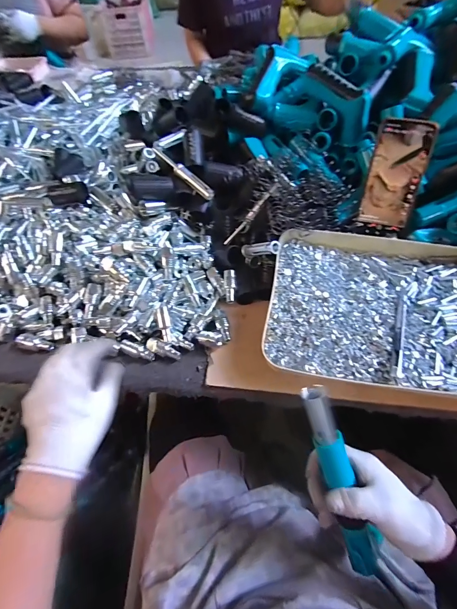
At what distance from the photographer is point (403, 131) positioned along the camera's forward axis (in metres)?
0.421

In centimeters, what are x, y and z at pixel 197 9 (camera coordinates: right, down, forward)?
(-13.2, -126.7, 128.0)

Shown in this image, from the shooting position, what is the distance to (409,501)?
1.007ft

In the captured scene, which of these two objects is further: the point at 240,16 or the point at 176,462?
the point at 240,16

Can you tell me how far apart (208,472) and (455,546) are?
0.317 m

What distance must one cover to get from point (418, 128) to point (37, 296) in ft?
2.031

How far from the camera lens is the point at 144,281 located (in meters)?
0.442

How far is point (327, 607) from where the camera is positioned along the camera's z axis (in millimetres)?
296

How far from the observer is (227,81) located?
784 millimetres

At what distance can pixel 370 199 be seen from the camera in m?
0.457

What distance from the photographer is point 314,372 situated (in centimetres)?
35.9

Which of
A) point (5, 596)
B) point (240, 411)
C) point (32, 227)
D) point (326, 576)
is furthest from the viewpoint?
point (240, 411)

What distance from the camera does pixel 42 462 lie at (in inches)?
11.48

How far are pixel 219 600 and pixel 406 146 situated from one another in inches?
25.62

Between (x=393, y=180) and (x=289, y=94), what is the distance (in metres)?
0.246

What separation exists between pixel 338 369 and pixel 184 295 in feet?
0.817

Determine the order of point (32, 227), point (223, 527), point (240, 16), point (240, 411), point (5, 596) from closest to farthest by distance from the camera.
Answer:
point (5, 596)
point (223, 527)
point (32, 227)
point (240, 411)
point (240, 16)

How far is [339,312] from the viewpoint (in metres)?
0.391

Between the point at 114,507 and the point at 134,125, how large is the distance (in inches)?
32.28

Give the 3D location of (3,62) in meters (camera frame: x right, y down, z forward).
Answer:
(-0.852, -0.917, 1.138)

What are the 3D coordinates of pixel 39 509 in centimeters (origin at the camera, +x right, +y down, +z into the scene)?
(-18.2, 19.8, 28.8)

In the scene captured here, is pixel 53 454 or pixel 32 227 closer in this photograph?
pixel 53 454
